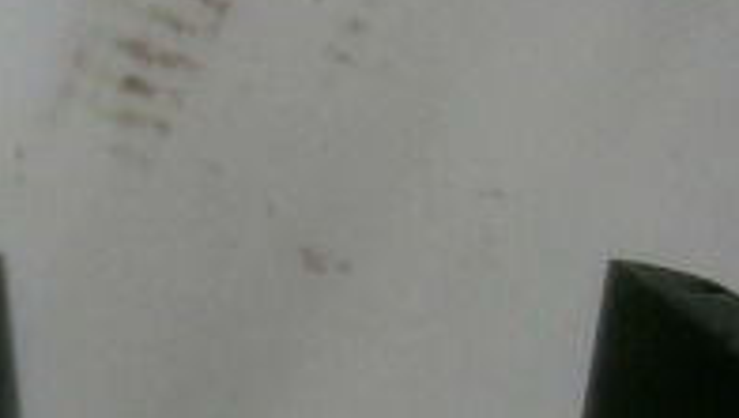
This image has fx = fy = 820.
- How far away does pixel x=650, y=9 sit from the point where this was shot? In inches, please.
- That's 10.7 inches.
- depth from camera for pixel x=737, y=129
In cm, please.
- Estimated at 27.2 centimeters.
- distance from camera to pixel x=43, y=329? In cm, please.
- Around 25.2 centimeters.
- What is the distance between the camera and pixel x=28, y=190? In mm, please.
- About 255 millimeters from the camera.
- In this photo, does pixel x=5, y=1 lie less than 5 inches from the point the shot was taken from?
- Nope.
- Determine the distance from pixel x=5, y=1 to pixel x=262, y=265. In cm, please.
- Around 12.1 centimeters, point to point.
